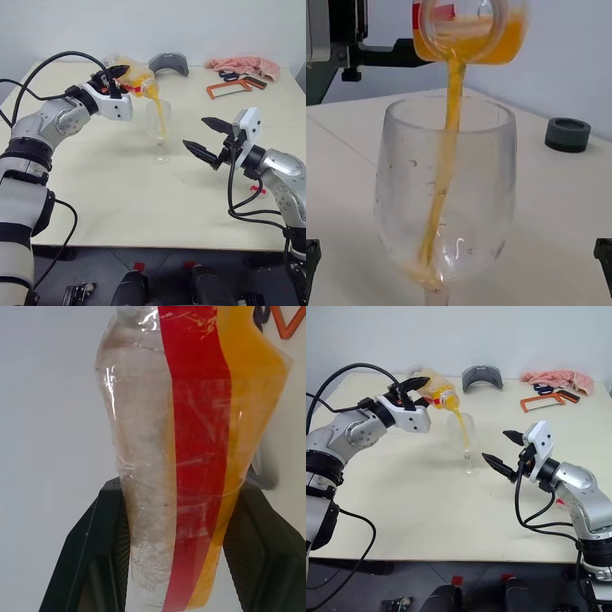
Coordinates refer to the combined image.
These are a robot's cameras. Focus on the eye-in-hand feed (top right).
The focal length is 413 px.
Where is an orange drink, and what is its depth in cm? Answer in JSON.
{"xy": [452, 100], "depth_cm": 18.2}
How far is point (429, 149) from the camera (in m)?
0.172
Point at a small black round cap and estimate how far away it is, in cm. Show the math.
Pixel: (569, 134)
Opposite edges: (547, 131), (587, 139)
Apparent size = sqrt((587 - 547)^2 + (139 - 131)^2) = 41 px
Actual size: about 6.4 cm
Depth = focal length * actual size / apparent size = 413 * 6.4 / 41 = 64.5 cm
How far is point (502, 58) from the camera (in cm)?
18.3
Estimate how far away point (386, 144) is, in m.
0.183
